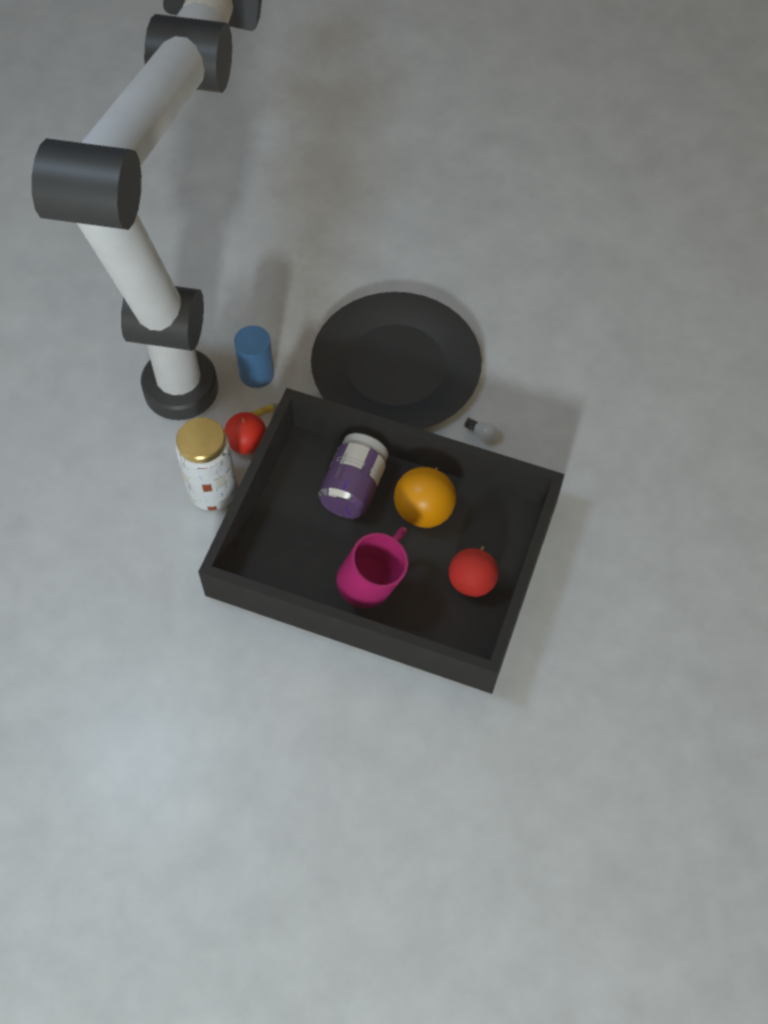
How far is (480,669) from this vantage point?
5.028 feet

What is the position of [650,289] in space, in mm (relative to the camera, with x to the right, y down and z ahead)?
(407, -340, 1899)

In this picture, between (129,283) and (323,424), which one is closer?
(129,283)

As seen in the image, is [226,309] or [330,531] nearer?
[330,531]

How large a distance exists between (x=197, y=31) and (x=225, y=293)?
0.462 metres

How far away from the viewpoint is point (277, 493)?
1723 millimetres

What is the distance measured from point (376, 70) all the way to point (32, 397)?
830 millimetres

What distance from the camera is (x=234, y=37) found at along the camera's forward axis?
2.151 meters

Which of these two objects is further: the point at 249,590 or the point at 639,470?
the point at 639,470

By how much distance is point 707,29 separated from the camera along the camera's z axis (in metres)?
2.168

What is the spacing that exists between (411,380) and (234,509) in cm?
35.3

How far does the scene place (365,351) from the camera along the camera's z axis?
6.023 feet

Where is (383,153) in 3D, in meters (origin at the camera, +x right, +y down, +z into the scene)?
(-0.001, -0.584, 2.026)

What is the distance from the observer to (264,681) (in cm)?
159.6

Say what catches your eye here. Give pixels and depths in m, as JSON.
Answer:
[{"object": "cylinder", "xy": [254, 356], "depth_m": 1.739}, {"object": "mug", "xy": [375, 566], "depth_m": 1.630}]

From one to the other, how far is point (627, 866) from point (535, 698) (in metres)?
0.233

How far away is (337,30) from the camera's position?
2.161 meters

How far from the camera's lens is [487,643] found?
5.314 ft
